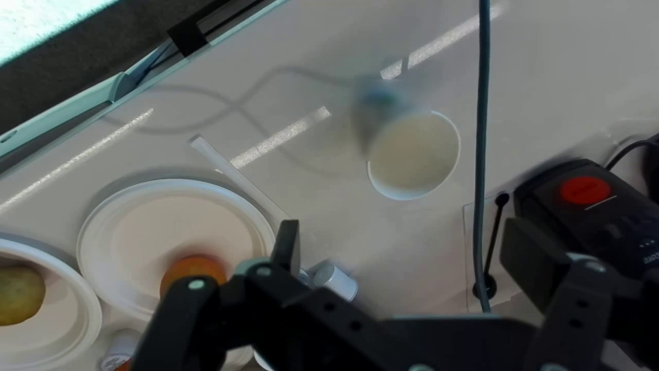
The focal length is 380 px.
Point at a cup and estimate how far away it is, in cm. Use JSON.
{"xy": [408, 137], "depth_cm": 33.4}
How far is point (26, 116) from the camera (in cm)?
116.1
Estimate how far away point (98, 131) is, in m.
0.38
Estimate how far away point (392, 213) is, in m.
0.52
